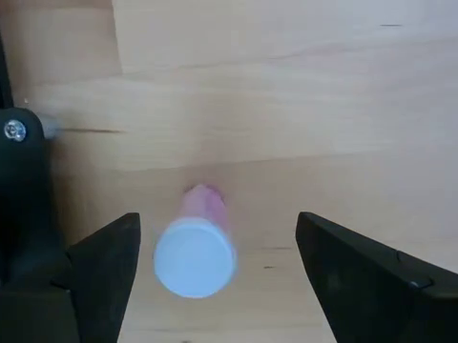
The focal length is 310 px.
- For alignment with the pink bottle @ (197,250), how should the TCP move sideways and vertically in the tool frame, in inches? Return JSON. Count right and up as positive.
- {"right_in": -0.3, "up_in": 0.0}
